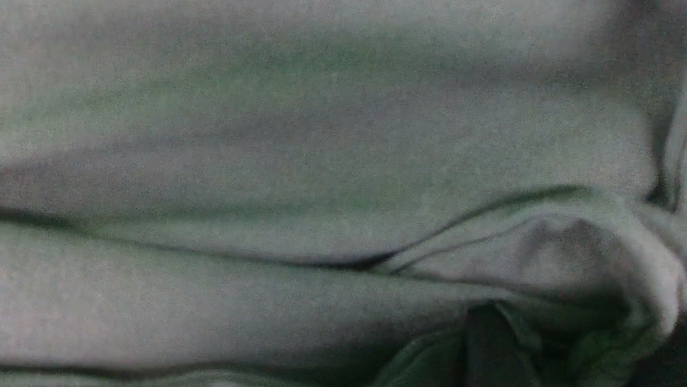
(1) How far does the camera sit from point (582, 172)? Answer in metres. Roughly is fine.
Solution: The camera is 0.12 metres from point (582, 172).
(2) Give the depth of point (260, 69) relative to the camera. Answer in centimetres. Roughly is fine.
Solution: Around 11 centimetres.
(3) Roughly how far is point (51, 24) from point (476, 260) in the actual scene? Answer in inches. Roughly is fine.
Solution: My estimate is 3 inches.
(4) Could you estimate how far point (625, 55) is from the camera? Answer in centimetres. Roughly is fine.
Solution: Looks like 12 centimetres.
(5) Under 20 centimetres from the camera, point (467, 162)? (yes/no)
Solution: Yes.
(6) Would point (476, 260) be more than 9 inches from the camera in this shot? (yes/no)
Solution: No.
